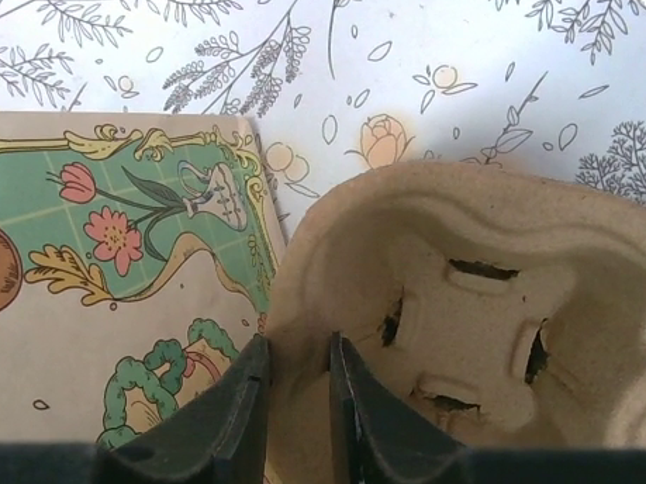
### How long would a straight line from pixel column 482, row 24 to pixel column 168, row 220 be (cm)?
About 11.8 cm.

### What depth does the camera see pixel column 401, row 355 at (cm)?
About 18.0 cm.

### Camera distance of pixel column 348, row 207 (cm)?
About 14.2 cm.

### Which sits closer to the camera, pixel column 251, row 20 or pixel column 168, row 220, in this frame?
Pixel column 168, row 220.

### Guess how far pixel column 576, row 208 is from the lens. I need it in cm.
About 13.8 cm.

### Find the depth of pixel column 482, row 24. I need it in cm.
About 18.4 cm.

